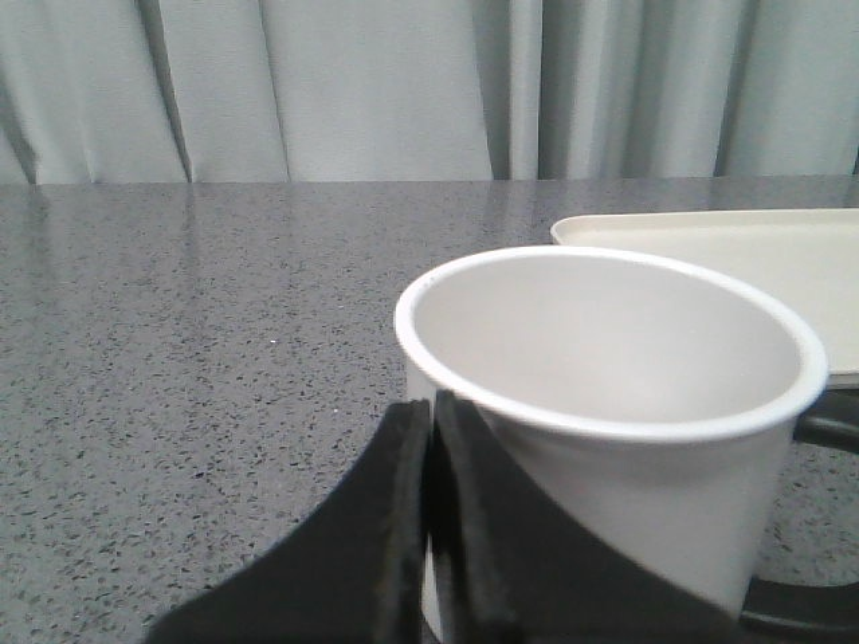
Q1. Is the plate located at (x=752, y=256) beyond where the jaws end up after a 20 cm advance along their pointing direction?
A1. yes

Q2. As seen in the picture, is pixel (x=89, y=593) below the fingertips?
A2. yes

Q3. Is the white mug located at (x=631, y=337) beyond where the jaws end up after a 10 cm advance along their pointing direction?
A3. no

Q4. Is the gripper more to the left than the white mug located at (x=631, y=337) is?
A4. yes

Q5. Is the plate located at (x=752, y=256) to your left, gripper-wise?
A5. no

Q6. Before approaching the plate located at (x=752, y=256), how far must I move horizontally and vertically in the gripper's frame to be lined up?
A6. 21.0 cm to the right and 5.5 cm down

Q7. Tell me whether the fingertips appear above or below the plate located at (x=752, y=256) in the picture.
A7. below

